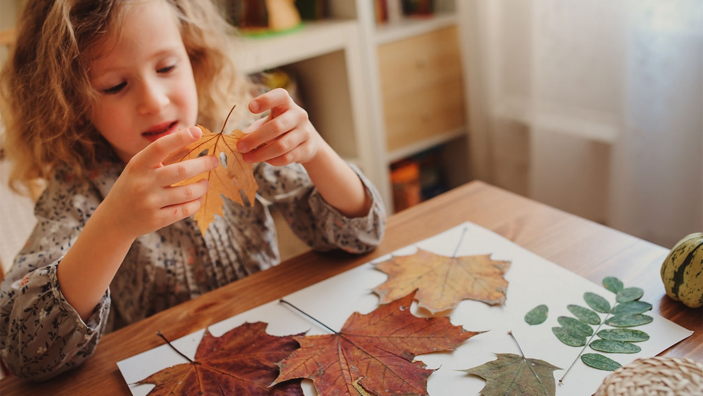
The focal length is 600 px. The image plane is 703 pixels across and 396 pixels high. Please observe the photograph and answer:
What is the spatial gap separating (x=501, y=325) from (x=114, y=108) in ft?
1.91

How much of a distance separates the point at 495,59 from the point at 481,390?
158 centimetres

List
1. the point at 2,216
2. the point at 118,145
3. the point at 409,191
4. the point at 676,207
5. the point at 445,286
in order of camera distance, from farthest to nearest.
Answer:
the point at 409,191 → the point at 676,207 → the point at 2,216 → the point at 118,145 → the point at 445,286

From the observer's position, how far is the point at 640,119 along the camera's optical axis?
1.58 meters

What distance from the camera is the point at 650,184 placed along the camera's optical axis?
5.38 ft

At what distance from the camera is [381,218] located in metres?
0.87

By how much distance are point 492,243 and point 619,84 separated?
101 centimetres

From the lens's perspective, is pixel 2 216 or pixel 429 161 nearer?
pixel 2 216

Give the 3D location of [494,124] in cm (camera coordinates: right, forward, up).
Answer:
(49, 204, 25)

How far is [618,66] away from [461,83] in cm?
59

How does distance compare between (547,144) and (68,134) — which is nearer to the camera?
(68,134)

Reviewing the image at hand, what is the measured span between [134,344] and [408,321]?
1.09 ft

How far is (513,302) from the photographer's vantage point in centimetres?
69

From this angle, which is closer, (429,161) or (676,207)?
(676,207)

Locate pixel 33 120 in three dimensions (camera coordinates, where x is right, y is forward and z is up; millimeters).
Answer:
(-470, 881, 115)

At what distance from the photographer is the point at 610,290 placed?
686mm

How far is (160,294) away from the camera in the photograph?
97 centimetres

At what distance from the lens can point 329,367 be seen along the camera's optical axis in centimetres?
61

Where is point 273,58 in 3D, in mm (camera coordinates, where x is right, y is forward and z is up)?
(-206, 1584, 370)

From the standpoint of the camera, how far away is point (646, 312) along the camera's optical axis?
0.64 meters

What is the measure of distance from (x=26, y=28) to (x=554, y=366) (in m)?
0.85

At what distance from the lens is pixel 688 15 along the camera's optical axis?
140cm

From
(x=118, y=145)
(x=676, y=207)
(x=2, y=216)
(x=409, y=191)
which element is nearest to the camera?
(x=118, y=145)
